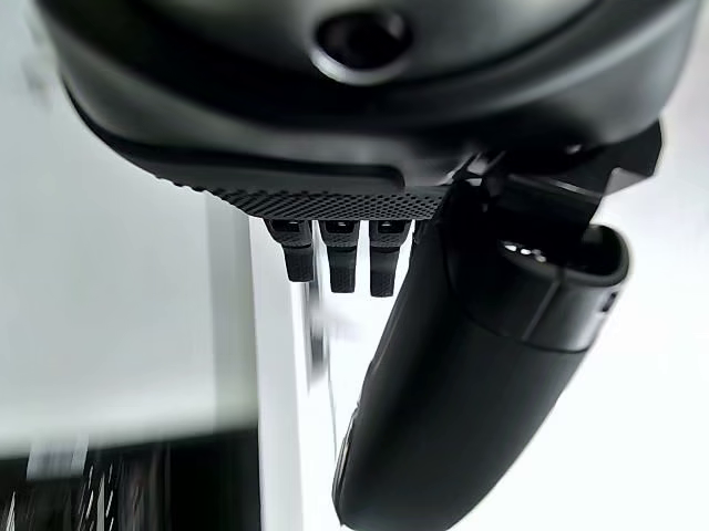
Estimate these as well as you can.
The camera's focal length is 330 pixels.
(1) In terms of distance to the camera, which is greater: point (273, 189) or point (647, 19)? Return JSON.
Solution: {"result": "point (273, 189)"}
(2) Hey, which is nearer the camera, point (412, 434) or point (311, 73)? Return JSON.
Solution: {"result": "point (311, 73)"}
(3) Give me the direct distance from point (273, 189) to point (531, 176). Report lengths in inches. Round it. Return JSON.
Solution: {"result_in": 2}
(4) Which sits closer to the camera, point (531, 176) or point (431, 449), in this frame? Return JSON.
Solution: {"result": "point (531, 176)"}
